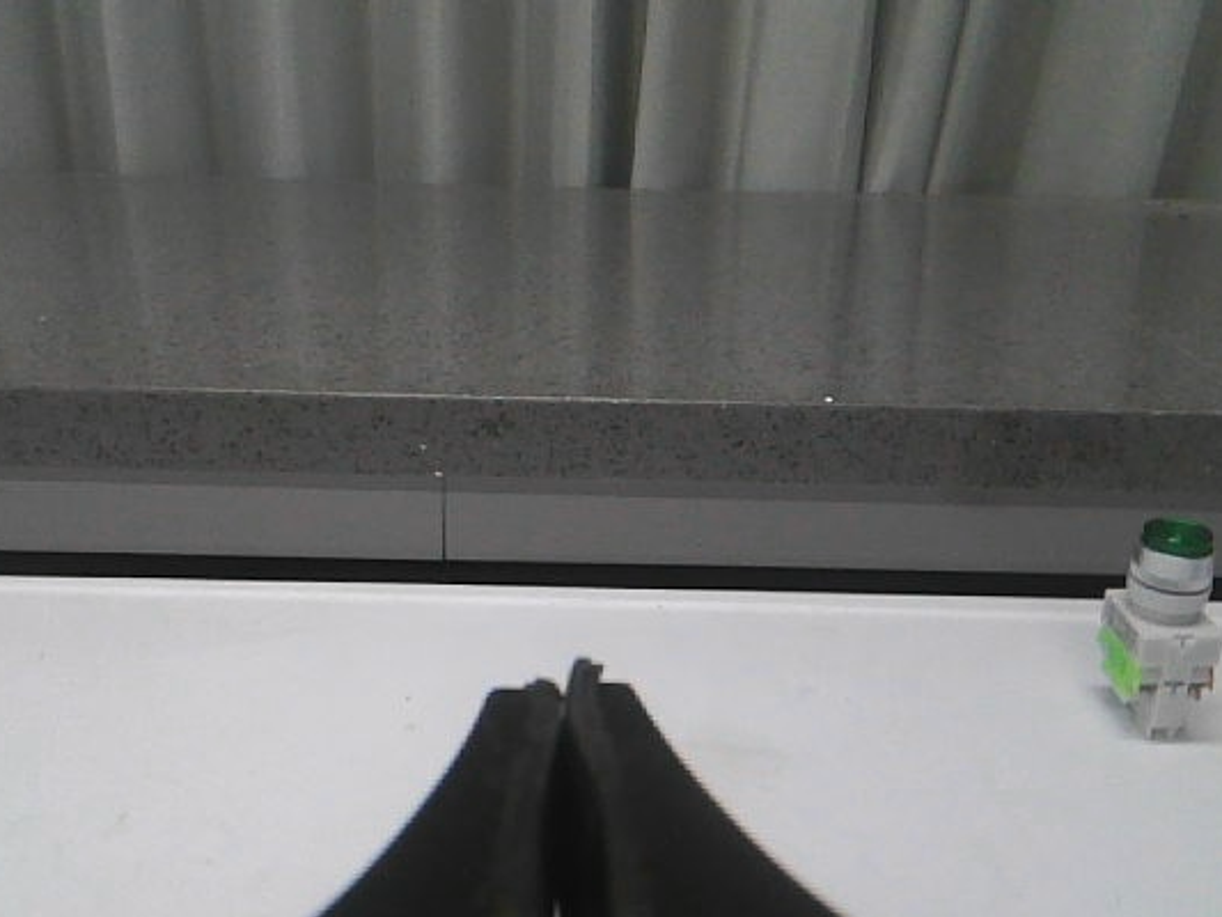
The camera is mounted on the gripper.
the green-capped white push-button switch @ (x=1165, y=659) overall length (centimeters)	8.6
the green-capped white push-button switch @ (x=1165, y=659) distance from viewpoint (centimeters)	42.1
